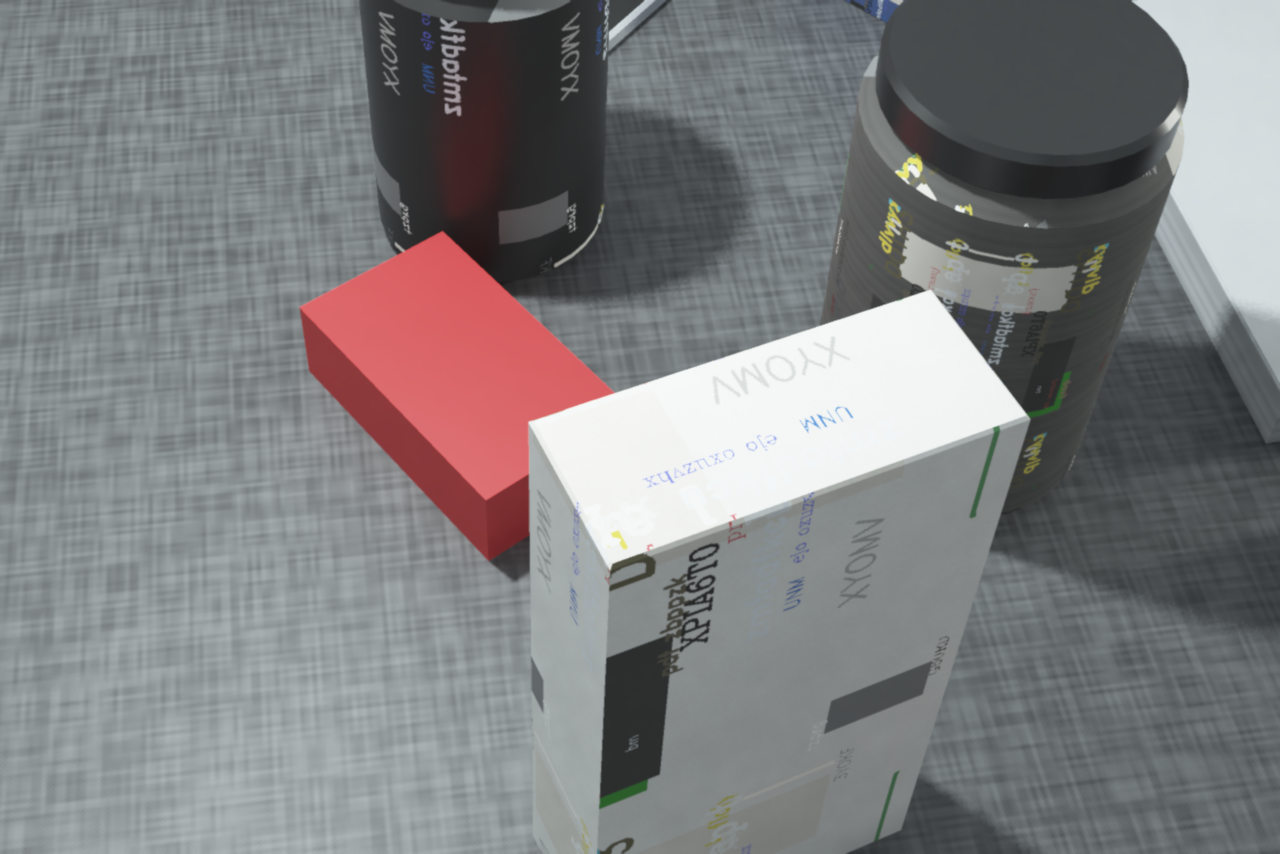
Between the block at column 446, row 381 and the box at column 760, row 587, the one lying at greater depth is the block.
In this photo, of pixel column 615, row 103 and the jar at column 1014, row 192, the one closer to the camera is the jar at column 1014, row 192.
From the look of it, pixel column 928, row 194 is 48 cm from the camera.
The range from the camera to pixel column 1250, row 373 is 61 cm.
Measured from the camera, pixel column 1039, row 730 is 53 cm away.
